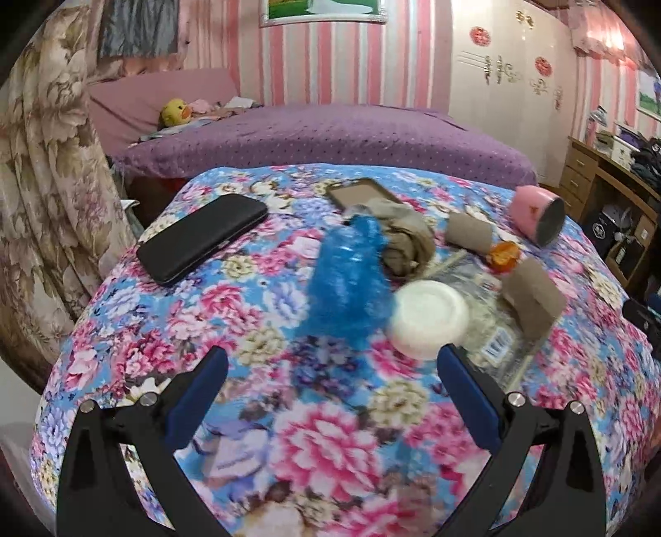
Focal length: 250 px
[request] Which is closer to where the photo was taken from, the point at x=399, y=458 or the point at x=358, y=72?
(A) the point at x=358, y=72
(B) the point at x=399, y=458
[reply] B
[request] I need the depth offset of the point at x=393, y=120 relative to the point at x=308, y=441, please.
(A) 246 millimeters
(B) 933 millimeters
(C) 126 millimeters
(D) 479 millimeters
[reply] B
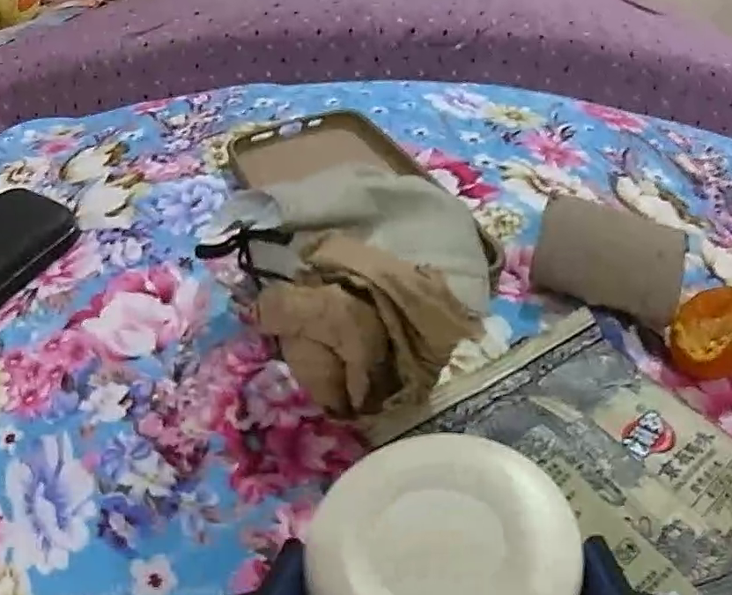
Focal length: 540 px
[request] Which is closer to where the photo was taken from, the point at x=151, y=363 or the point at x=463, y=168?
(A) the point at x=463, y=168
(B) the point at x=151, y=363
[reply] B
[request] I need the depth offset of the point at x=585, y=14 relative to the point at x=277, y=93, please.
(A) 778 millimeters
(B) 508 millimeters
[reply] B
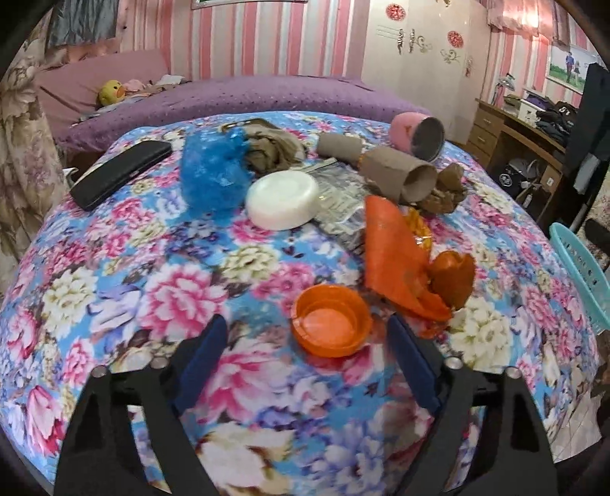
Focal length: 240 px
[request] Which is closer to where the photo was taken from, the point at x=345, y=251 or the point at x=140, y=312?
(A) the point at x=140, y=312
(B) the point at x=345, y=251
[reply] A
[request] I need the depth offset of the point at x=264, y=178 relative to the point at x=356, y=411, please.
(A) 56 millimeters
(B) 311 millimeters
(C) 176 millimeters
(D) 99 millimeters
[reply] D
